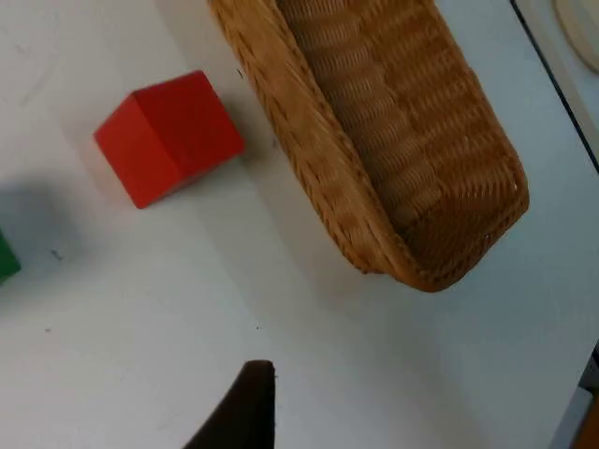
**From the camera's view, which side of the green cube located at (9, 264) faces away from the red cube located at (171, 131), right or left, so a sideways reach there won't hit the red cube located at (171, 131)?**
left

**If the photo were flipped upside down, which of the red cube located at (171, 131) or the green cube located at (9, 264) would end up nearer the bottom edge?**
the red cube

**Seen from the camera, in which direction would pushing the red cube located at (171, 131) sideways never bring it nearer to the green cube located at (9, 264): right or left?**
right

